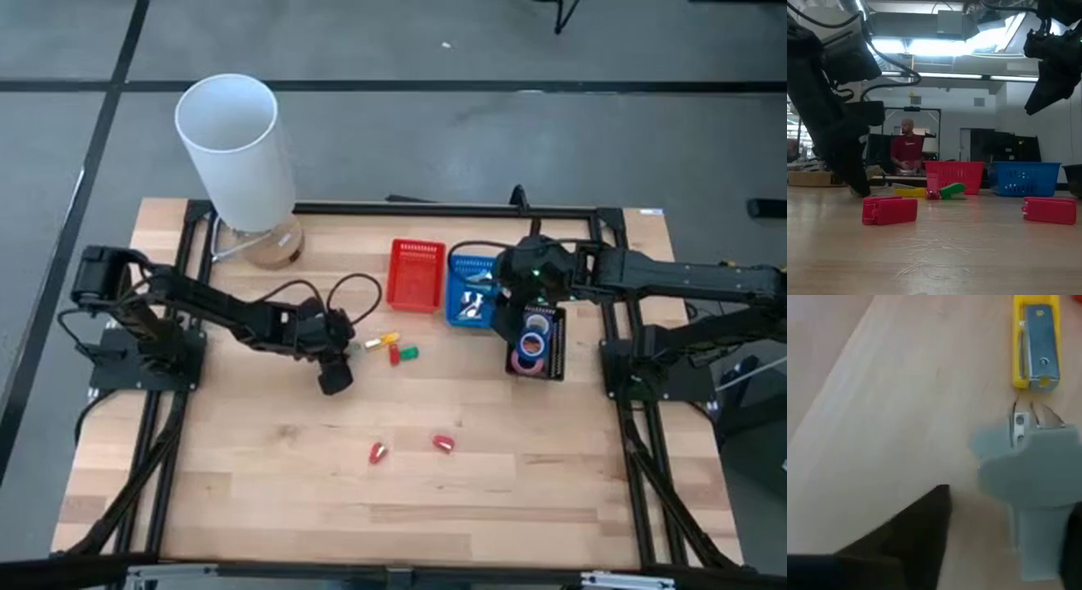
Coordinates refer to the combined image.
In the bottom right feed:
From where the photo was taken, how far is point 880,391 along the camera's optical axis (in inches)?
4.65

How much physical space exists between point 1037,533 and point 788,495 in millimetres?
89

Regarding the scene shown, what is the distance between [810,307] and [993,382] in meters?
0.081

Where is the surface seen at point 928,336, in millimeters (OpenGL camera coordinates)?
(-2, 42, -120)

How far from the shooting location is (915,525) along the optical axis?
73mm

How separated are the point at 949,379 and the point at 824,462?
56 millimetres

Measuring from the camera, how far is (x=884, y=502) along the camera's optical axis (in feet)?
0.360

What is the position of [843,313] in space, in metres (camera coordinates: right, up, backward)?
(-0.037, 0.053, -0.126)

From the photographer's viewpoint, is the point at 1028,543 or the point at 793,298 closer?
the point at 1028,543

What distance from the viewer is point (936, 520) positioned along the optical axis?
3.20 inches

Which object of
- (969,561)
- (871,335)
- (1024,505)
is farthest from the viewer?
(871,335)

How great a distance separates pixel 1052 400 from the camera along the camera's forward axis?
110 millimetres

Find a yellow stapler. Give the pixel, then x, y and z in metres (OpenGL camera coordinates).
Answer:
(1035, 333), at (0.036, 0.039, -0.104)

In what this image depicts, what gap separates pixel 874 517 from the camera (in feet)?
0.358

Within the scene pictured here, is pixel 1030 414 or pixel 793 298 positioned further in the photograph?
pixel 793 298

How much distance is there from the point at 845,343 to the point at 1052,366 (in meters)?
0.081

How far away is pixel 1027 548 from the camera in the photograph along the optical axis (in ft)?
0.263

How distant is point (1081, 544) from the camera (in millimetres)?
73
